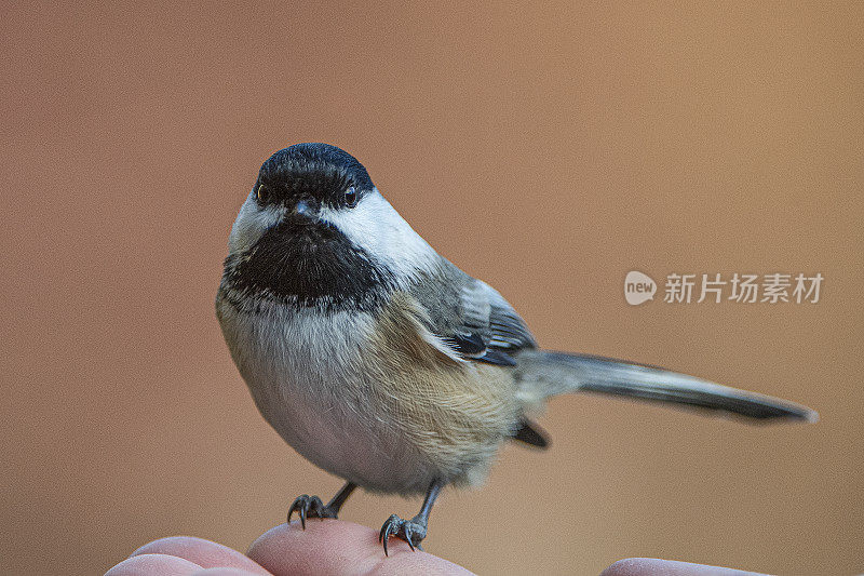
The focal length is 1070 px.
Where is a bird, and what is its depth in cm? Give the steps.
Pixel: (397, 346)
Opposite edges: (225, 264), (812, 419)
Size in the image = sqrt((812 - 225)^2 + (419 - 264)^2) = 607 px
True size ≈ 10.8 cm
Depth = focal length * true size / size in the image = 1070 * 10.8 / 607 = 19.0 cm
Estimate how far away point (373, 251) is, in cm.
18.5
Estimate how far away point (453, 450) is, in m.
0.20
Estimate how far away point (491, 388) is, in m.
0.20
